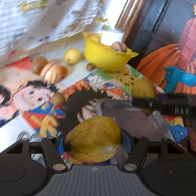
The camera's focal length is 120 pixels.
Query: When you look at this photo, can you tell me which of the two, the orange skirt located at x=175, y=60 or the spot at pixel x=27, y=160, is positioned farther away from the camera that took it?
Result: The orange skirt located at x=175, y=60 is deeper.
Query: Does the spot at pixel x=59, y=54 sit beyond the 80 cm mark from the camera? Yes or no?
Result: No.
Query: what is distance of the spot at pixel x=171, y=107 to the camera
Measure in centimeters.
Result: 15.1 cm from the camera.
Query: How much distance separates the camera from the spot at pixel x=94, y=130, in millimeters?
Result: About 115 mm from the camera.
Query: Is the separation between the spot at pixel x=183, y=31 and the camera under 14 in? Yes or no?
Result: No.
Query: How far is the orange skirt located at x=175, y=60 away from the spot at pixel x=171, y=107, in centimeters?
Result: My estimate is 65.9 cm.
